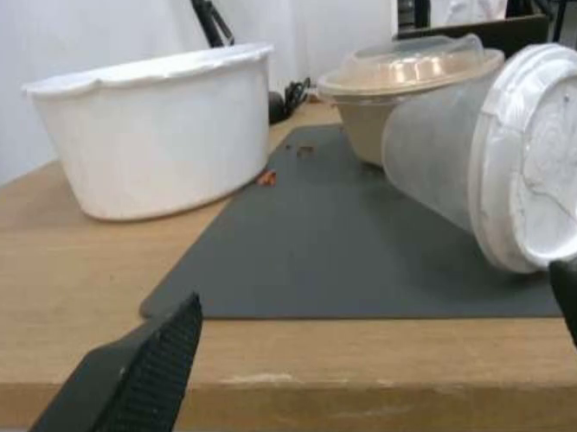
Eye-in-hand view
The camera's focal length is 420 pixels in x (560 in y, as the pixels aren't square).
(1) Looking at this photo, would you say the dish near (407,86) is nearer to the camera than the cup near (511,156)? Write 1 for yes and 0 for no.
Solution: 0
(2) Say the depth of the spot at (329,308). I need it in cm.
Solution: That's 23.3 cm.
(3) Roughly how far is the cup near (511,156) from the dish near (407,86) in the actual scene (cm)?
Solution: approx 16.4 cm
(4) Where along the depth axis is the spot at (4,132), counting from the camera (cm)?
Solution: Approximately 97.6 cm.
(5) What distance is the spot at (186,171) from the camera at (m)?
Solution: The spot at (186,171) sits about 0.382 m away.
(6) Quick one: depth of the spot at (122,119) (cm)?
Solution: That's 35.4 cm.
